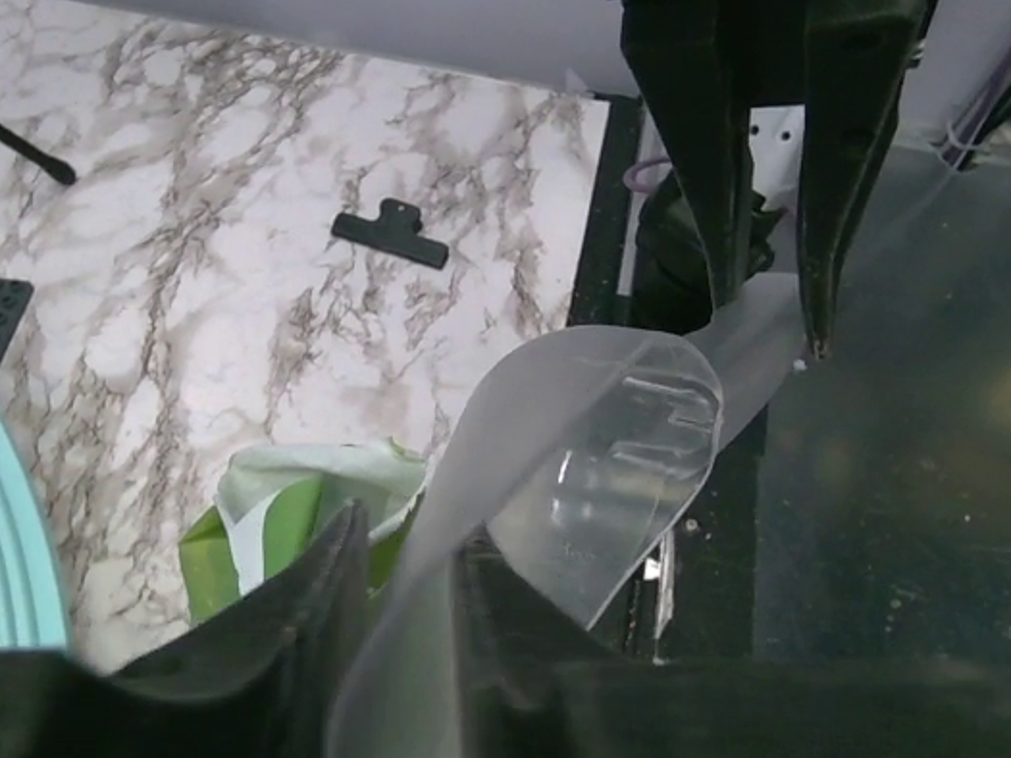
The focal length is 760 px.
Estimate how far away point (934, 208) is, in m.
0.677
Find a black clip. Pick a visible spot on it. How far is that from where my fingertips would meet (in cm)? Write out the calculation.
Where the fingertips would meet: at (408, 527), depth ≈ 14.9 cm
Black clip: at (393, 231), depth ≈ 63.3 cm
Ahead = object depth - fingertip depth = 63.3 - 14.9 = 48.4 cm
Right of the fingertips ≈ -3.3 cm
Down from the fingertips ≈ -18.7 cm
Total distance = √(ahead² + right² + down²) = √(48.4² + (-3.3)² + (-18.7)²) = 52.0 cm
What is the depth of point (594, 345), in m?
0.159
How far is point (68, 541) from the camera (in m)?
0.505
